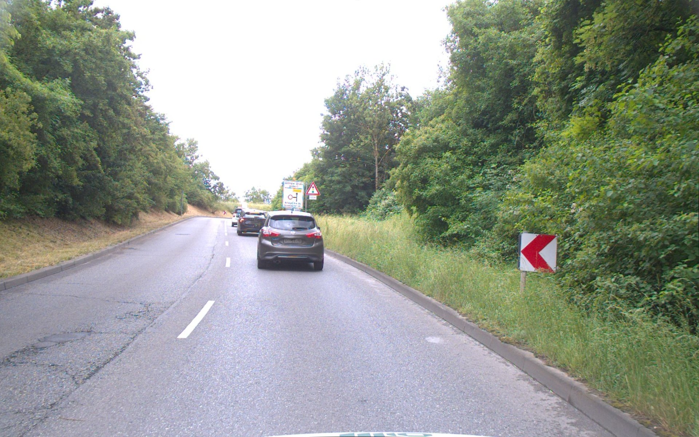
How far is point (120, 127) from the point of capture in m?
22.2

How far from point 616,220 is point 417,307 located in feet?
12.9

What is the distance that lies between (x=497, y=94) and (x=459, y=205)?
11.0 ft

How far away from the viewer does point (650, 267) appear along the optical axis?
5.74 m

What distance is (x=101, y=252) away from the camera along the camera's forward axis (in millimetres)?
17293

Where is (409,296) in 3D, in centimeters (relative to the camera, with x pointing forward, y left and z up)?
(1119, -104, -148)

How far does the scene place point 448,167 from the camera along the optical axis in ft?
55.4

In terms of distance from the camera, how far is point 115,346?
6.58 meters

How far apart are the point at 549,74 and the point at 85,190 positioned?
59.1 feet

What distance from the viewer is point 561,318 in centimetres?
627

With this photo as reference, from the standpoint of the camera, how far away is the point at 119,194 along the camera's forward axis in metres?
26.1

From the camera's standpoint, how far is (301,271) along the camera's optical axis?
15.6 m

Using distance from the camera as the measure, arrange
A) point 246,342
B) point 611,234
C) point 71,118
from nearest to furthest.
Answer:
point 611,234 → point 246,342 → point 71,118

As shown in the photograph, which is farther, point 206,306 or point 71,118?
point 71,118

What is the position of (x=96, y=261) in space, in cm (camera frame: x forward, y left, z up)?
(1603, 705, -120)

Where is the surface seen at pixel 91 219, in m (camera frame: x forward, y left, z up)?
(26.59, 11.93, -0.20)

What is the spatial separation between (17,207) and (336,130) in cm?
3860

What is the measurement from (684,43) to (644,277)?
267cm

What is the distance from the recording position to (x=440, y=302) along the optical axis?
9.52 metres

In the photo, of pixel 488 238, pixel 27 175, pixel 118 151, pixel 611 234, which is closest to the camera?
pixel 611 234

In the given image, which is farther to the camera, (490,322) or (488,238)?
(488,238)

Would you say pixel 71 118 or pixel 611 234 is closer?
pixel 611 234

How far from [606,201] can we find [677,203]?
72 cm
